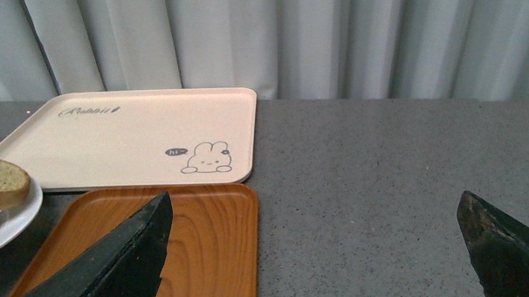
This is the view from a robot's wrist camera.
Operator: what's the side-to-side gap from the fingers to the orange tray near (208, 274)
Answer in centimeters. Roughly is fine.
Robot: The left/right gap between the gripper fingers and the orange tray near (208, 274) measures 8 centimeters to the left.
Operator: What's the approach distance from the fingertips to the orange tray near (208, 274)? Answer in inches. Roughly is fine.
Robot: Moving straight along its axis, the tool tip reaches the level of the orange tray near (208, 274) after 5 inches.
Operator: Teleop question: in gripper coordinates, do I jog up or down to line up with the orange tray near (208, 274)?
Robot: To aim directly at the orange tray near (208, 274), the end effector must shift, in its own frame, down.
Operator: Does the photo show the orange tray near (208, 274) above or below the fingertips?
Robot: In the photo, the orange tray near (208, 274) is below the fingertips.
